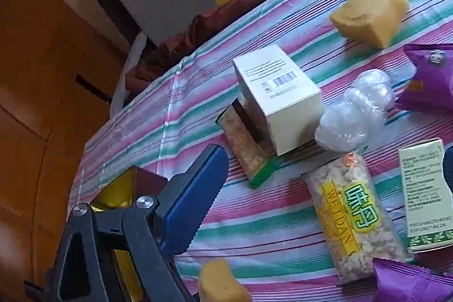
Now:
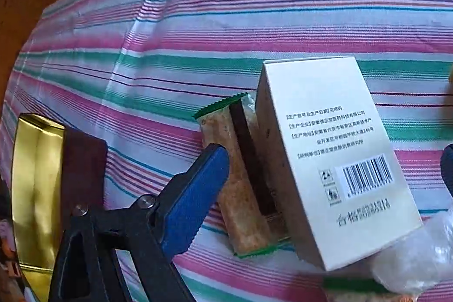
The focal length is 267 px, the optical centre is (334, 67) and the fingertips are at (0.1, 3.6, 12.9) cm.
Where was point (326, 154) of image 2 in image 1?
[263, 77]
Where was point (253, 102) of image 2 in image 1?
[242, 94]
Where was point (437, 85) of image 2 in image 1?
[339, 43]
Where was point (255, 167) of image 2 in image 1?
[250, 123]
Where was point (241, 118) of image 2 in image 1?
[239, 105]
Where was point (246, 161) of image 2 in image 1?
[245, 123]
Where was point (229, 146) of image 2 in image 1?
[235, 122]
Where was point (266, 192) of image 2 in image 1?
[257, 131]
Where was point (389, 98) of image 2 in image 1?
[314, 62]
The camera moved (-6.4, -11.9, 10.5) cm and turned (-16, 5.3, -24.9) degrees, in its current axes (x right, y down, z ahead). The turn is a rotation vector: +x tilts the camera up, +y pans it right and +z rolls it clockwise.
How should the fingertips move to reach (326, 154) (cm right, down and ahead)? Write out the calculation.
Match in image 1: (263, 77)
Lens distortion: small
Without the rotation = (263, 77) rotated by (16, -5.3, 24.9) degrees = (252, -37)
Shift in y = -37 - 154 = -191 px
Pixels from centre = -37 - 67 = -104 px
Depth = (focal length * move down - pixels from centre * move ahead) / shift = (267 * (-11.9) - (-104) * 10.5) / (-191) = (-3177.3 - (-1092)) / (-191) = -2085.3 / (-191) = 10.9 cm
Right of the camera: about -0.3 cm
Down from the camera: about 3.7 cm
Offset = (right, down, depth) - fingertips = (-0.3, 3.7, 10.9) - (0.1, 3.6, 12.9) = (-0.4, 0.1, -2.0) cm
Between the fingers? yes
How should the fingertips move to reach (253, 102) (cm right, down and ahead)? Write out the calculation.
Match in image 1: (242, 94)
Lens distortion: small
Without the rotation = (242, 94) rotated by (16, -5.3, 24.9) degrees = (224, -30)
Shift in y = -30 - 102 = -132 px
Pixels from centre = -30 - 67 = -97 px
Depth = (focal length * move down - pixels from centre * move ahead) / shift = (267 * (-11.9) - (-97) * 10.5) / (-132) = (-3177.3 - (-1018.5)) / (-132) = -2158.8 / (-132) = 16.4 cm
Right of the camera: about -5.2 cm
Down from the camera: about 2.2 cm
Offset = (right, down, depth) - fingertips = (-5.2, 2.2, 16.4) - (0.1, 3.6, 12.9) = (-5.3, -1.4, 3.5) cm
Between the fingers? no
